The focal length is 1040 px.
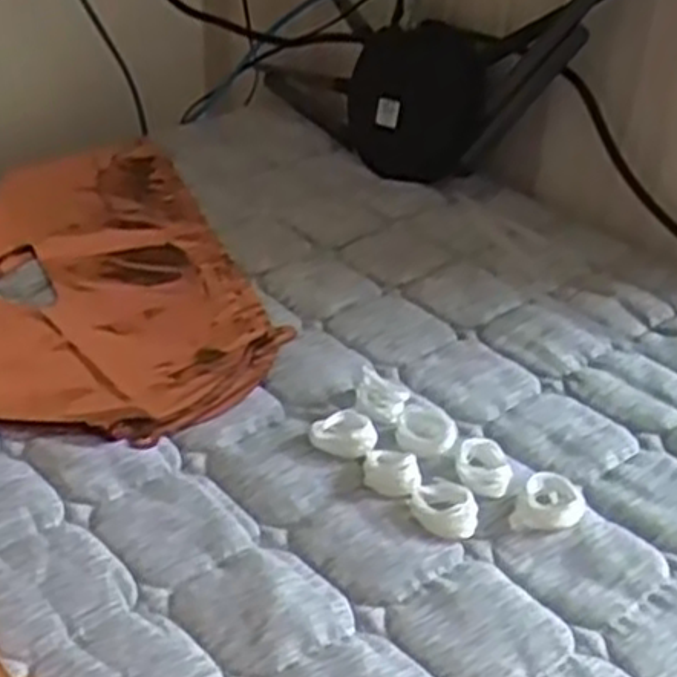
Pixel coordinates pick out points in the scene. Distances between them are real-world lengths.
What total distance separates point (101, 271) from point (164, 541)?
0.777 feet

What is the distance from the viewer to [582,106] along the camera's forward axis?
0.69 m

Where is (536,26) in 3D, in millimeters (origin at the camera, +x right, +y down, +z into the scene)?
(129, -203, 691)

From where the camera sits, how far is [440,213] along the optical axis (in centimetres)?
71.8

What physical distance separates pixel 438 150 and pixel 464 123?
30mm

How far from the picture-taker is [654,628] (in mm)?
436

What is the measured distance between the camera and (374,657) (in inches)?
16.26

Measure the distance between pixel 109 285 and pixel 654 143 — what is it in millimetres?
355

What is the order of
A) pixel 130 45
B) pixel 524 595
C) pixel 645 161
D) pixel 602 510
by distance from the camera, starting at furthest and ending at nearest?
1. pixel 130 45
2. pixel 645 161
3. pixel 602 510
4. pixel 524 595

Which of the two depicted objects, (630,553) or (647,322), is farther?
(647,322)

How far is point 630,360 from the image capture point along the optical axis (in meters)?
0.60

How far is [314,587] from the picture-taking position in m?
0.44

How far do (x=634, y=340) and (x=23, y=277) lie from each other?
37.0cm

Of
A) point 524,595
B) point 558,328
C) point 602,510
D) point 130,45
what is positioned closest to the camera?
point 524,595

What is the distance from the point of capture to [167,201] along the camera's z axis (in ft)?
2.31

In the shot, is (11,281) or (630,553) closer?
(630,553)

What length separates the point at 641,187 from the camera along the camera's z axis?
687mm

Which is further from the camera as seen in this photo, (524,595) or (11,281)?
(11,281)

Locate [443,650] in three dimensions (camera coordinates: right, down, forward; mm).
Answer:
(43, 127, 421)

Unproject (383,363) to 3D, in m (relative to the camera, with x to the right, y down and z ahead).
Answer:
(0.025, 0.014, 0.586)

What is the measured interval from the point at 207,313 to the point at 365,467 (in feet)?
0.53

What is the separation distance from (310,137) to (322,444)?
381 mm

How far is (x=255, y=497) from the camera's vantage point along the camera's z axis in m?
0.49
